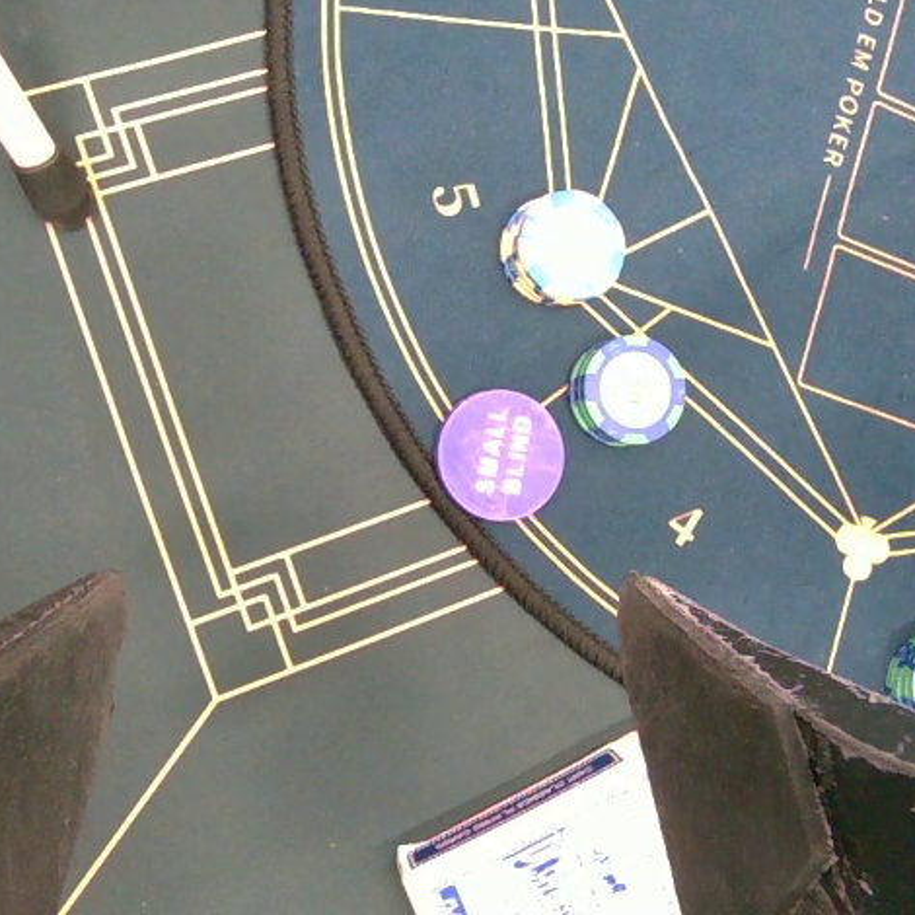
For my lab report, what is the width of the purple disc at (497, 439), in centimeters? 4.7 centimeters
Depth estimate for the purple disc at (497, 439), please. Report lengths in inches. 11.9 inches
